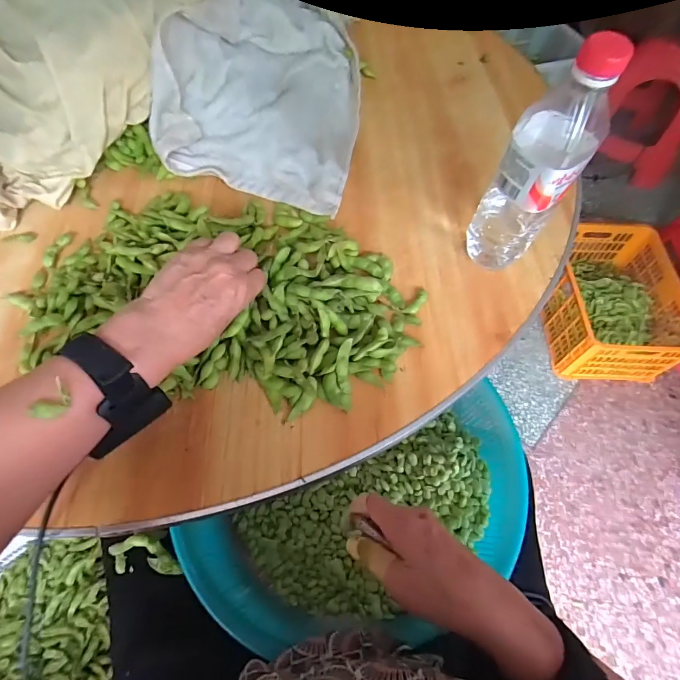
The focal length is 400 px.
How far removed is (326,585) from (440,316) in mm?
357

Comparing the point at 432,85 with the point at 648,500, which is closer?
the point at 432,85

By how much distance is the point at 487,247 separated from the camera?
0.466m

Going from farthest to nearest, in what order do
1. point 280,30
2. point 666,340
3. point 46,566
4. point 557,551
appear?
1. point 666,340
2. point 557,551
3. point 46,566
4. point 280,30

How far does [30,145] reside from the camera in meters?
0.468

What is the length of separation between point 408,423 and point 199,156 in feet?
1.421

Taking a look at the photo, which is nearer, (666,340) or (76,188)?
(76,188)

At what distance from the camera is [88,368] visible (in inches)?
10.41

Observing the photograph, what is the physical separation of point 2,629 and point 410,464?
0.789 metres

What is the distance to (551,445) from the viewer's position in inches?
43.77

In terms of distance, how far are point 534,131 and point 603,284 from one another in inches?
46.06

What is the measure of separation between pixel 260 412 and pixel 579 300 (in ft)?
3.574

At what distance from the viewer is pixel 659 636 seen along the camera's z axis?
917mm

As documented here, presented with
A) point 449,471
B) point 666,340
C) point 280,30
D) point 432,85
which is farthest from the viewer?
point 666,340

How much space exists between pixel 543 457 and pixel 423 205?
895mm

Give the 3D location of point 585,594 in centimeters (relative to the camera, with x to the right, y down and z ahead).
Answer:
(59.0, 61.0, 95.6)

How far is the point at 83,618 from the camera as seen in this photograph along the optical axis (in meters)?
0.690

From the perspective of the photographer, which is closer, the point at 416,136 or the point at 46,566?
the point at 416,136

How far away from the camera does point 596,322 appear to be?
4.019ft

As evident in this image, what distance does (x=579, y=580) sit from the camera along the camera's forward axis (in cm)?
97.0

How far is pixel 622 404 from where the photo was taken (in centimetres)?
116.3

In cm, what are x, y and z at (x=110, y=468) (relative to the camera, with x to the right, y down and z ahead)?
(-19.9, 11.2, 34.6)

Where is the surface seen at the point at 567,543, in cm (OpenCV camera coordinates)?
(57.5, 51.3, 100.7)
